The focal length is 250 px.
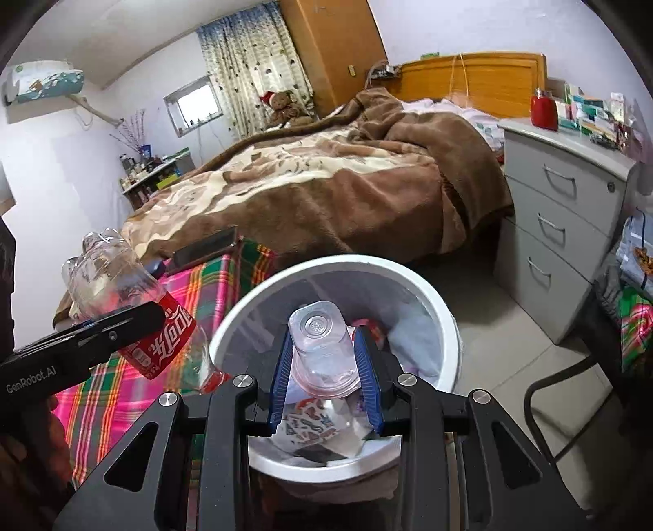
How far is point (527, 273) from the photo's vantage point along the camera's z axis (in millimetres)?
580

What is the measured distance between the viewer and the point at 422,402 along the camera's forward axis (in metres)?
0.066

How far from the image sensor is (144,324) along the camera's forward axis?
0.114 meters

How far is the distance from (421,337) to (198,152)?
2.797 m

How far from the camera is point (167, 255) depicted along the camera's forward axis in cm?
57.4

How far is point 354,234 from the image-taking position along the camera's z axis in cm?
58.9

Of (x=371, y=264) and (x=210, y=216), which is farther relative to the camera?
(x=210, y=216)

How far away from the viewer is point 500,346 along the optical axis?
592 millimetres

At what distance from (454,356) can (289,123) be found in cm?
246.9

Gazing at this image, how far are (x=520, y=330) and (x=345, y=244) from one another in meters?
0.632

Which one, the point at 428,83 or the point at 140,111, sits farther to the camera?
the point at 140,111

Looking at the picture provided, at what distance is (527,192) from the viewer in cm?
47.6

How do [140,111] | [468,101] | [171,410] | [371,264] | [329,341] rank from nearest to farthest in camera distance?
[171,410] → [329,341] → [371,264] → [468,101] → [140,111]

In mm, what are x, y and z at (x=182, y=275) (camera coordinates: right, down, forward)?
(-240, 7, 395)

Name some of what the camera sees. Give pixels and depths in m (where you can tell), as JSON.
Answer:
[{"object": "brown blanket", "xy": [327, 180], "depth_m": 0.632}, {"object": "open white bin", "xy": [441, 311], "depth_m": 0.198}, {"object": "clear plastic cup", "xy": [323, 347]}]

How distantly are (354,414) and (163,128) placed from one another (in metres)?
2.981

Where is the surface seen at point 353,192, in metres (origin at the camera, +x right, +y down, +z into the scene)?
(0.082, -0.197, 0.603)

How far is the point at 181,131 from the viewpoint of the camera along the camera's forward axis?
6.871ft
